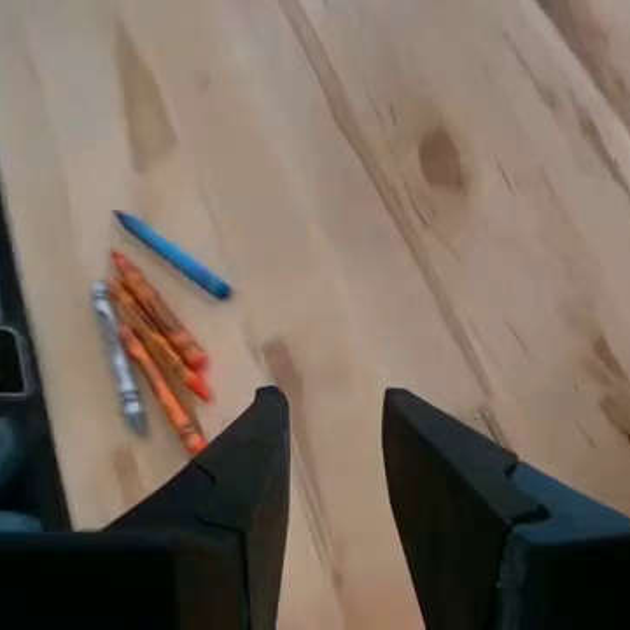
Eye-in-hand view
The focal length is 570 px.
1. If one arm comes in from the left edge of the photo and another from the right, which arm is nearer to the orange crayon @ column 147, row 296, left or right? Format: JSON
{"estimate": "left"}
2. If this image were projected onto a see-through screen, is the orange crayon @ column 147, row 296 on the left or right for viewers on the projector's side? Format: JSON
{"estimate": "left"}
